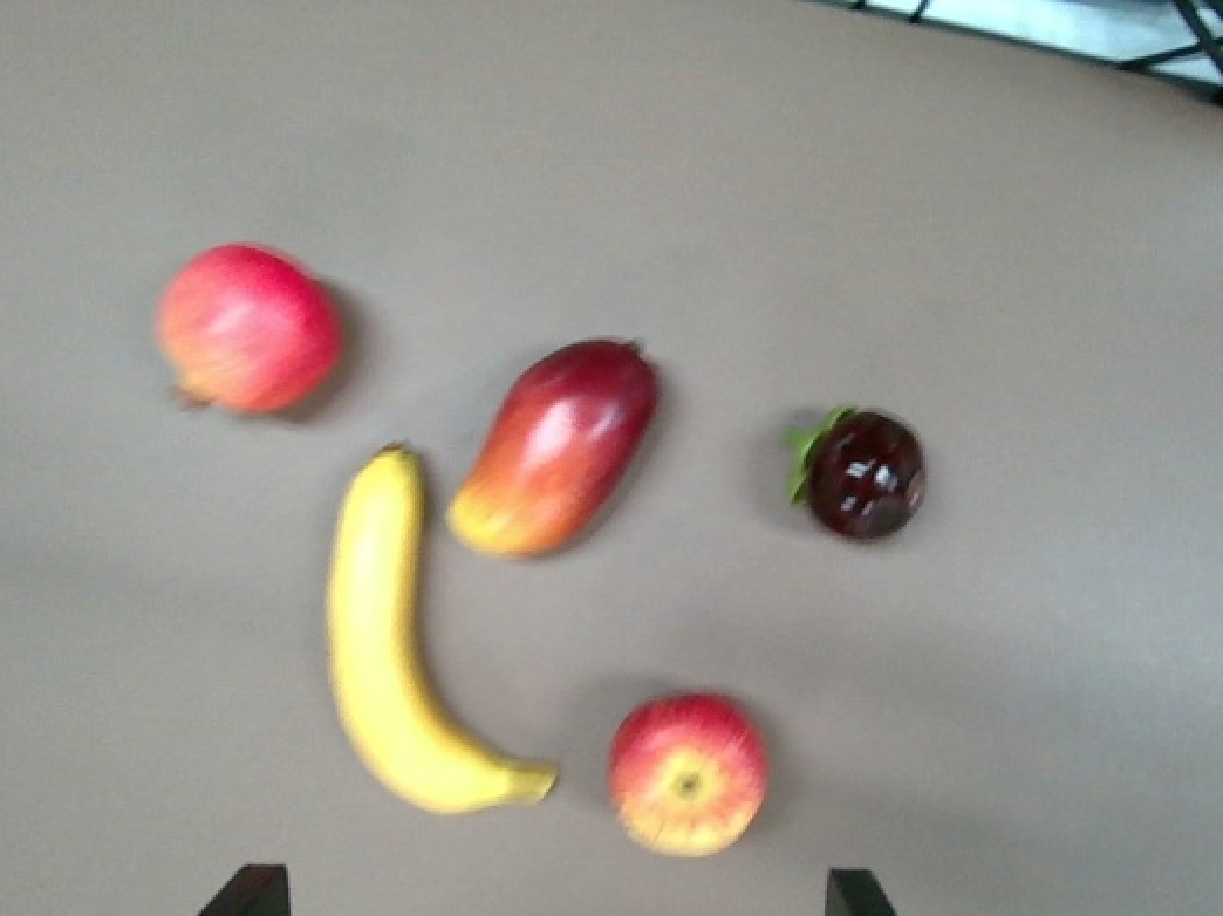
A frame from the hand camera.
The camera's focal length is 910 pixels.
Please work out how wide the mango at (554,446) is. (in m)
The mango at (554,446): about 0.065 m.
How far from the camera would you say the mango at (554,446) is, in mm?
The camera is 415 mm from the mango at (554,446).
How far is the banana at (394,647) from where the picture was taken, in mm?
Roughly 447 mm.
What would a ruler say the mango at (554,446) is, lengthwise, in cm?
That's around 11.5 cm.
